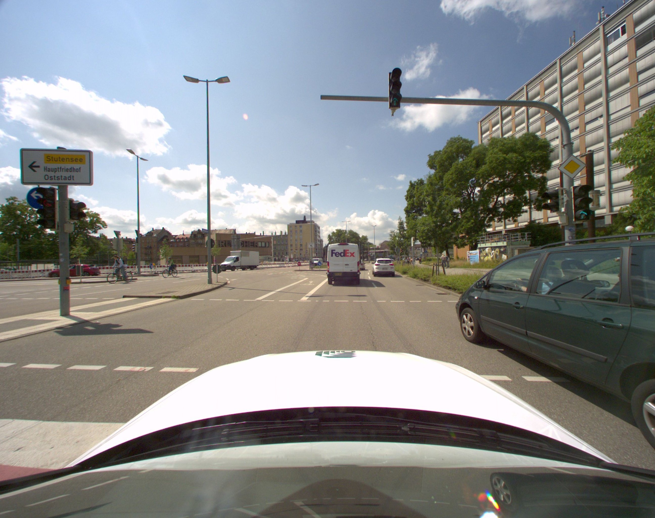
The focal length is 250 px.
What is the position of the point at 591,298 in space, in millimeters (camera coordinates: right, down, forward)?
(2903, 449, 2746)

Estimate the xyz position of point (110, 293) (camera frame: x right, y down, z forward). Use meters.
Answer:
(-10.59, 1.66, 11.69)

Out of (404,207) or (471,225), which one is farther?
(404,207)

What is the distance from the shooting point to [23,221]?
6353 cm

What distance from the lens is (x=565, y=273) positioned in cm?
298

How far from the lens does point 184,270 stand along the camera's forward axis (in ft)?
133

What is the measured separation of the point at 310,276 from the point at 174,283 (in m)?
10.5

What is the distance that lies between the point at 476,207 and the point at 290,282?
2943 centimetres

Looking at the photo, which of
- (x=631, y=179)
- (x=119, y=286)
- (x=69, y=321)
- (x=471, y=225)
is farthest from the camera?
(x=471, y=225)

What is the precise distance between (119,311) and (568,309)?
10.1 m

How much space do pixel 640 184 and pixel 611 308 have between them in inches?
388

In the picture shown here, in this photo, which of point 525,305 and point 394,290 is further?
point 394,290

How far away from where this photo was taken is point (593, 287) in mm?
2673

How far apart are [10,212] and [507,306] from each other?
103030 mm

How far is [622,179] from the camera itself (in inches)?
341

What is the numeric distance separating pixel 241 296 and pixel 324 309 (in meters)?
4.46

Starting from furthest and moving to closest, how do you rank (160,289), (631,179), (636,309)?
(160,289), (631,179), (636,309)

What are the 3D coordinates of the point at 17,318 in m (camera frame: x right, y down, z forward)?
(-8.18, 1.56, 6.38)

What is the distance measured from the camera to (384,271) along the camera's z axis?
69.0ft

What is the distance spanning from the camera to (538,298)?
9.84 ft

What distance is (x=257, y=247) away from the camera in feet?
190

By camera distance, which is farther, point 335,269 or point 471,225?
point 471,225

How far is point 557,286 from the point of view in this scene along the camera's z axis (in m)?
2.79
